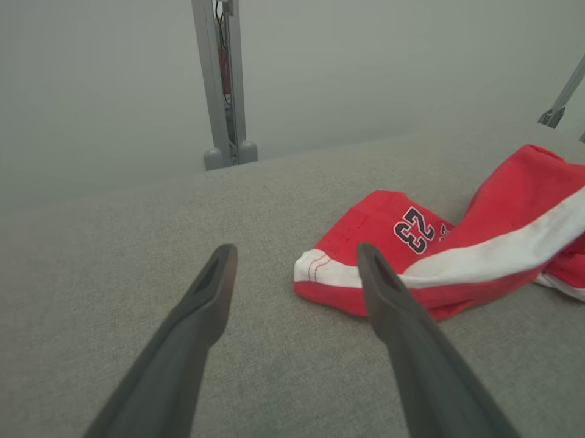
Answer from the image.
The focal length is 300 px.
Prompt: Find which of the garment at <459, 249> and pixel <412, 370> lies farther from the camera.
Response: For the garment at <459, 249> versus pixel <412, 370>, the deeper object is the garment at <459, 249>.

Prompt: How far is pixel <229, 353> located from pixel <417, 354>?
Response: The straight-line distance between pixel <229, 353> and pixel <417, 354> is 15.4 centimetres.

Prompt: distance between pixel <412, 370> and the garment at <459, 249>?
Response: In the real scene, pixel <412, 370> and the garment at <459, 249> are separated by 15.5 centimetres, point to point.

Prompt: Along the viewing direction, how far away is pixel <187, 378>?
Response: The depth at pixel <187, 378> is 6.6 centimetres.

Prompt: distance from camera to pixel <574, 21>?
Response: From the viewpoint of this photo, pixel <574, 21> is 71.1 centimetres away.

